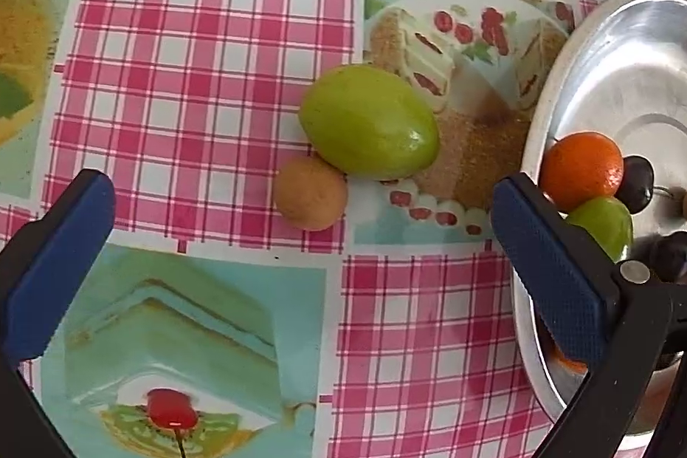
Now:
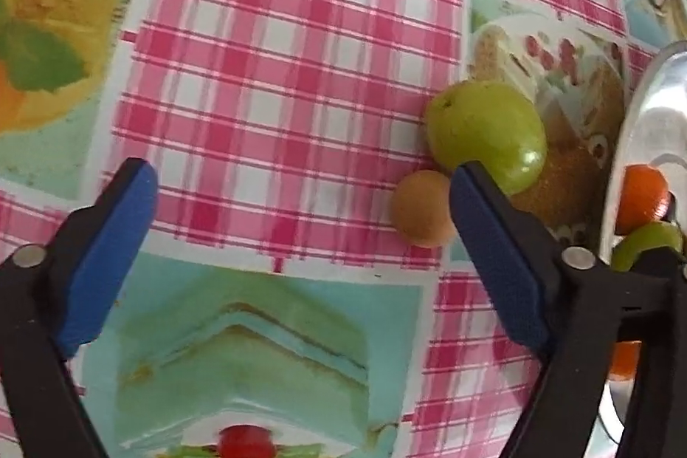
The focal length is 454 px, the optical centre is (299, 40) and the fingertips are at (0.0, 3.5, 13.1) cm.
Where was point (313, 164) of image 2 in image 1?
[208, 158]
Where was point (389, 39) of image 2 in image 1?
[275, 39]
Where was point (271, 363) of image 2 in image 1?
[183, 335]
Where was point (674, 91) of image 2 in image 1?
[647, 44]
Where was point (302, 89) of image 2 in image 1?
[195, 93]
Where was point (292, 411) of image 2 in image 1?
[208, 381]
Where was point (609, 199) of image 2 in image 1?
[524, 174]
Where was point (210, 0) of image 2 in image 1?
[118, 29]
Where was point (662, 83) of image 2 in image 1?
[615, 38]
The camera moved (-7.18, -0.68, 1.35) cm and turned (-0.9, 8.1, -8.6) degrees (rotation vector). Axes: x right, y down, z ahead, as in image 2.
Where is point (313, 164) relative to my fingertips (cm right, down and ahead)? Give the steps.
Same point in image 1: (208, 158)
Lens distortion: small
Without the rotation = (208, 158) rotated by (0.9, -8.1, 8.6) degrees = (122, 135)
Parallax in x = 122 - 313 = -191 px
Pixels from centre = 122 - 299 = -177 px
Depth = (focal length * move right - pixels from centre * move ahead) / parallax = (454 * (-7.18) - (-177) * 1.35) / (-191) = (-3259.72 - (-238.95)) / (-191) = -3020.77 / (-191) = 15.8 cm
Right of the camera = (x - centre x) * depth / focal length = (313 - 299) * 15.8 / 454 = 0.5 cm
Down from the camera = (y - centre y) * depth / focal length = (164 - 40) * 15.8 / 454 = 4.3 cm
From the fingertips = (right, down, depth) - fingertips = (0.5, 4.3, 15.8) - (0.0, 3.5, 13.1) = (0.5, 0.8, 2.7) cm
Between the fingers? no
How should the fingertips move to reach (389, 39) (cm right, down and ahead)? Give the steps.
Same point in image 1: (275, 39)
Lens distortion: small
Without the rotation = (275, 39) rotated by (0.9, -8.1, 8.6) degrees = (211, 23)
Parallax in x = 211 - 389 = -178 px
Pixels from centre = 211 - 299 = -88 px
Depth = (focal length * move right - pixels from centre * move ahead) / parallax = (454 * (-7.18) - (-88) * 1.35) / (-178) = (-3259.72 - (-118.8)) / (-178) = -3140.92 / (-178) = 17.6 cm
Right of the camera = (x - centre x) * depth / focal length = (389 - 299) * 17.6 / 454 = 3.5 cm
Down from the camera = (y - centre y) * depth / focal length = (39 - 40) * 17.6 / 454 = 0.0 cm
From the fingertips = (right, down, depth) - fingertips = (3.5, 0.0, 17.6) - (0.0, 3.5, 13.1) = (3.5, -3.5, 4.5) cm
Between the fingers? no
